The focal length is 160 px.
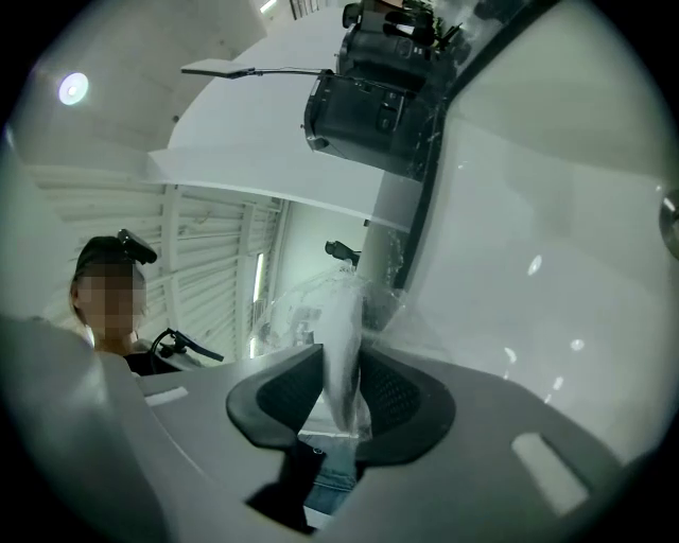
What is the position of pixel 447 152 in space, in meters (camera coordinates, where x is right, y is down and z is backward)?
(0.119, -0.131, -0.136)

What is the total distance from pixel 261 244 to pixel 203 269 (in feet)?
6.349

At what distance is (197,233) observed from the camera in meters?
1.764

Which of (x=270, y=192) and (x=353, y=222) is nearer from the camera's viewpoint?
(x=270, y=192)

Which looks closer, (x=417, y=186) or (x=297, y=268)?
(x=417, y=186)

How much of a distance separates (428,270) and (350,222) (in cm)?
443.3

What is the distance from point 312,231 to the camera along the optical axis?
14.559 ft

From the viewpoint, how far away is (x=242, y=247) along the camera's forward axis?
294.4cm

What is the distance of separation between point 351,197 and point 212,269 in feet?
9.007

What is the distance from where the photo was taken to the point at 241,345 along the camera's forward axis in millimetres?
3570

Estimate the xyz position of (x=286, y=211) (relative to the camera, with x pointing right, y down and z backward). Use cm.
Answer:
(-151.0, -158.8, -419.6)

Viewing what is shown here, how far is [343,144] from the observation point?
0.868m

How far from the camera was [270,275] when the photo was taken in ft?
14.953

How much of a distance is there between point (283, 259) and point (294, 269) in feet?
1.477

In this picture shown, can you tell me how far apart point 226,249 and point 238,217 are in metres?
0.639

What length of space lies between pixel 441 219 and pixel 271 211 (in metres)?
4.394

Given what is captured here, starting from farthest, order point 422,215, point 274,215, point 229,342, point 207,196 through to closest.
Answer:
1. point 274,215
2. point 229,342
3. point 207,196
4. point 422,215

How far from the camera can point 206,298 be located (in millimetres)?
2230

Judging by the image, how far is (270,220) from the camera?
3.933 metres

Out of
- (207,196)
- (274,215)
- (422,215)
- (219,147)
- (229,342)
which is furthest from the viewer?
(274,215)

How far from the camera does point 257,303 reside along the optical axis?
3912 millimetres

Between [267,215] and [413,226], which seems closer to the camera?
[413,226]

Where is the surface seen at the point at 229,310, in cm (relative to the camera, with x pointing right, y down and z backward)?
(-247.0, 93.0, -306.9)
